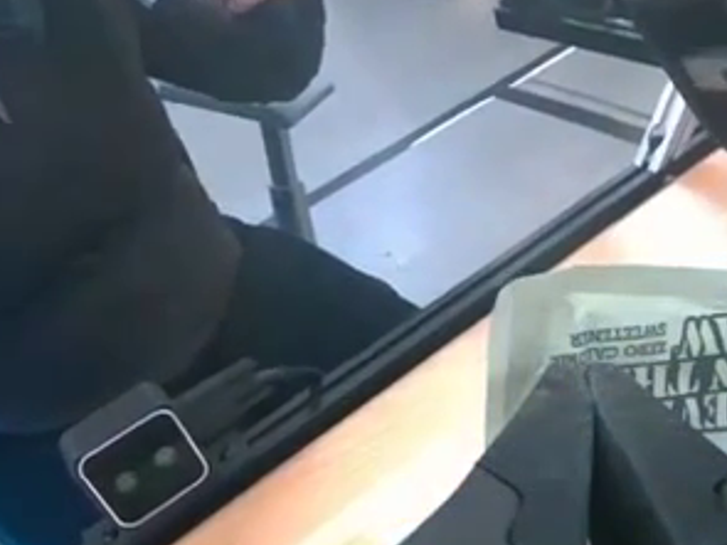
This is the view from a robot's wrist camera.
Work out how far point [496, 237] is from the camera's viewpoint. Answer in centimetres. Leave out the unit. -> 205.5
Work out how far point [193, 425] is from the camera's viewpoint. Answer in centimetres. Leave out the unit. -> 36.8
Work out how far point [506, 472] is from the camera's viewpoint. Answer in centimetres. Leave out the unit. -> 7.4
